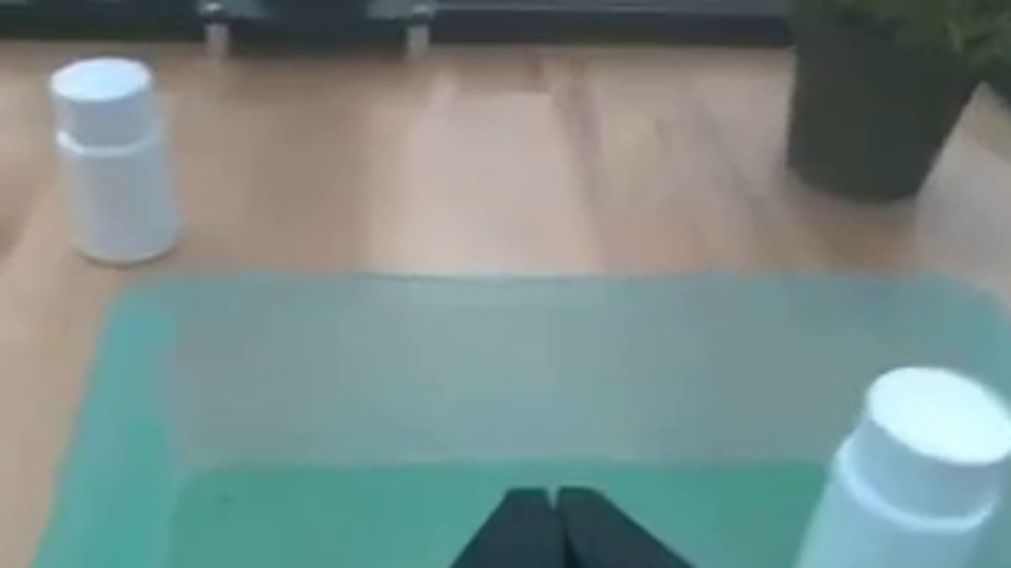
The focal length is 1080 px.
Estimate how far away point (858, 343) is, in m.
0.319
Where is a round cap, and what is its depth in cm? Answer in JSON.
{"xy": [103, 87], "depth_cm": 38.4}
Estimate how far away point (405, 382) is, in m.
0.323
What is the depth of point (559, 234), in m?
0.449
